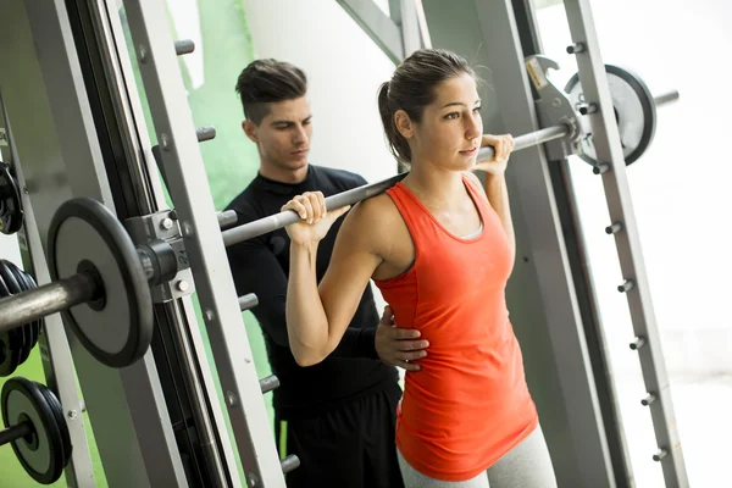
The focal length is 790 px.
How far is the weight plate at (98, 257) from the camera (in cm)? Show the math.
Edge pixels: (71, 199), (132, 364)
Real size ~ 21.9 cm
Apparent size = sqrt((132 - 71)**2 + (364 - 199)**2) = 176 px
Distance from the camera = focal length * real size / apparent size = 790 * 21.9 / 176 = 98.3 cm
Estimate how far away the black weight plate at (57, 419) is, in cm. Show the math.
Edge pixels: (40, 383), (66, 465)
Real size ~ 16.5 cm
Apparent size = sqrt((66 - 40)**2 + (465 - 383)**2) = 86 px
Distance from the camera = focal length * real size / apparent size = 790 * 16.5 / 86 = 151.6 cm
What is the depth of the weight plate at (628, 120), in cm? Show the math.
Edge pixels: (625, 69), (625, 164)
Real size ~ 23.5 cm
Apparent size = 164 - 69 = 95 px
Distance from the camera = focal length * real size / apparent size = 790 * 23.5 / 95 = 195.4 cm
